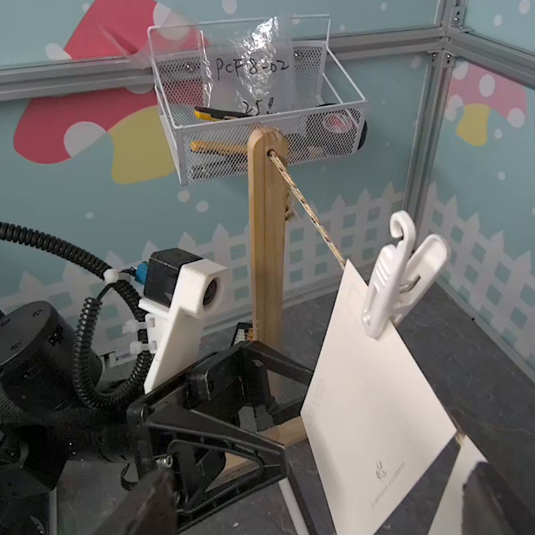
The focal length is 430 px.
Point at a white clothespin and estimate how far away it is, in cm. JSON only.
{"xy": [406, 272], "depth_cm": 18.8}
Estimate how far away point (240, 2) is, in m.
0.582
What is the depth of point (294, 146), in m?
0.558
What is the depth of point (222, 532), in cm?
53.5
